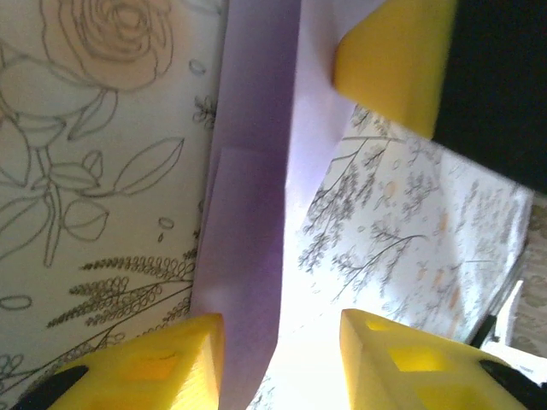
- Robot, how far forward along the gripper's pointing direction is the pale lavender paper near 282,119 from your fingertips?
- About 2.7cm along the axis.
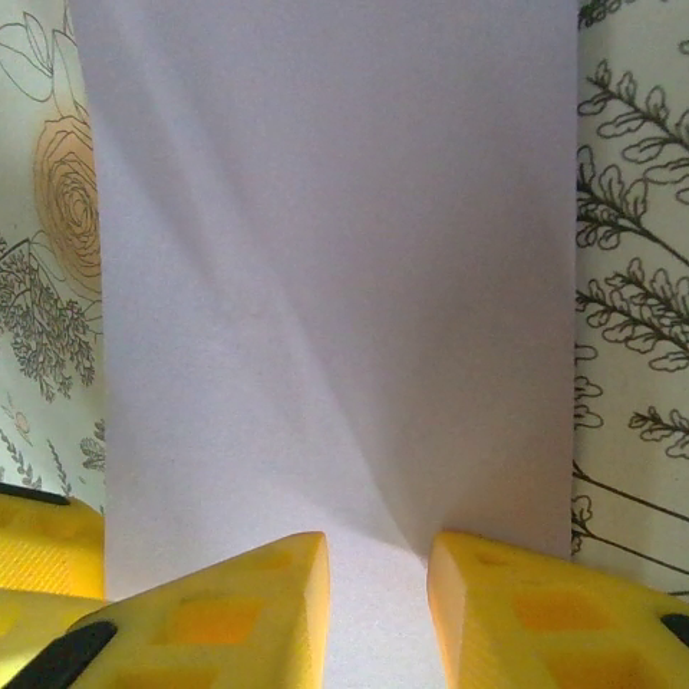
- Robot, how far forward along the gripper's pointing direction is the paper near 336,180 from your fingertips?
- About 1.5cm along the axis.
